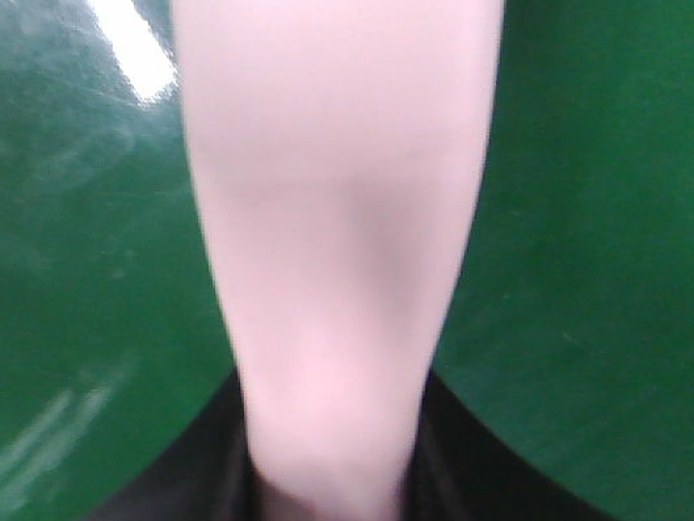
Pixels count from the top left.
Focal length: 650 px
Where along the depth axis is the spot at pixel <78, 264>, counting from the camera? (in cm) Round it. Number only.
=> 18
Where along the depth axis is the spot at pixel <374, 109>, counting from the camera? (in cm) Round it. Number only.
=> 8
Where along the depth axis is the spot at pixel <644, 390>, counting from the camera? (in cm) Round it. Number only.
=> 20
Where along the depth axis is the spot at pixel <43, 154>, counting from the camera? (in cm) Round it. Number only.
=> 17
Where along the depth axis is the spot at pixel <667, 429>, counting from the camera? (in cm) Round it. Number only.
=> 21
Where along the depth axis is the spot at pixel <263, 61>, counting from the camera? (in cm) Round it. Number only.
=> 7
